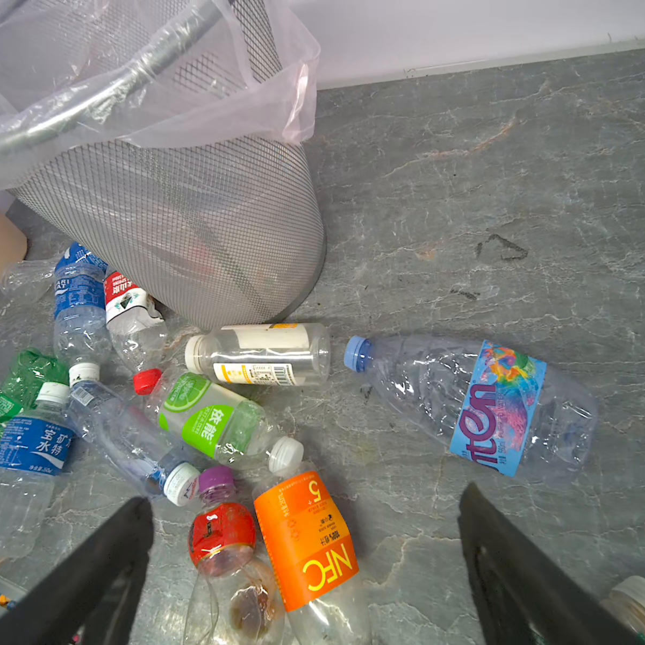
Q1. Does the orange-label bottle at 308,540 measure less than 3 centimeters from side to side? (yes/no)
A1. no

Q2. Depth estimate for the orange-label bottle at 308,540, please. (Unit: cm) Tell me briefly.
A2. Close to 27.2 centimeters.

